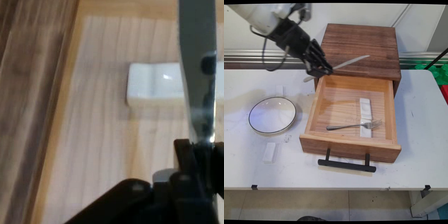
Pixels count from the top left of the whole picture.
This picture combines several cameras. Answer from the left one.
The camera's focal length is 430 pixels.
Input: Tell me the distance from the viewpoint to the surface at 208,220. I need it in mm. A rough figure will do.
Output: About 107 mm.
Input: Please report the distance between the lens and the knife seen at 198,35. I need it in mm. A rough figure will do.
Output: About 148 mm.
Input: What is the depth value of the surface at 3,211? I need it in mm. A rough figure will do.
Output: About 316 mm.
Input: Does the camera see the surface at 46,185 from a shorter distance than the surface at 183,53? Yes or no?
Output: No.
